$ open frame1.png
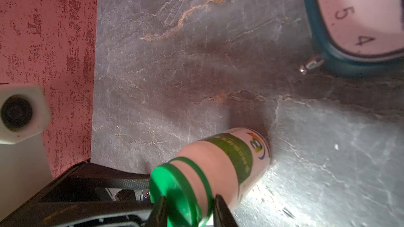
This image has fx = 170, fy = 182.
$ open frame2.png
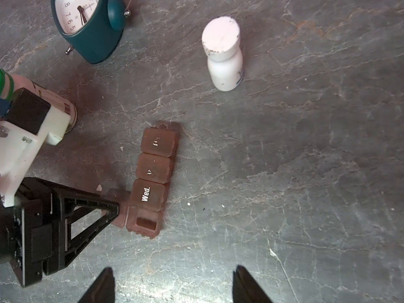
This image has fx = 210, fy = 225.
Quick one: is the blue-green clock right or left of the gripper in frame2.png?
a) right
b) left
b
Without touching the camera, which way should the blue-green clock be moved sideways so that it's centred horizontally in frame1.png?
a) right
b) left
b
